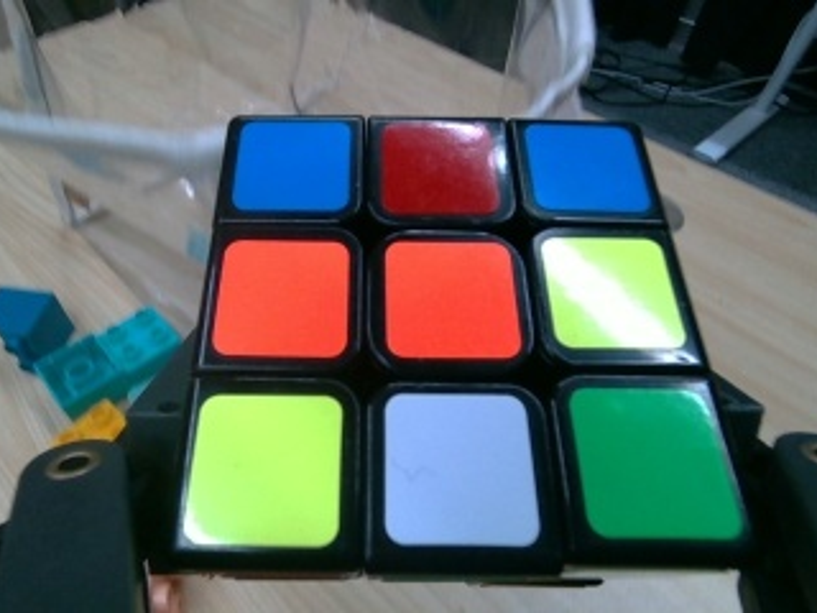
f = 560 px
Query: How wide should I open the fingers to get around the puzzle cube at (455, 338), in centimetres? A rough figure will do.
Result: About 6 cm.
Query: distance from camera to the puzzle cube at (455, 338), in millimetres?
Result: About 69 mm.
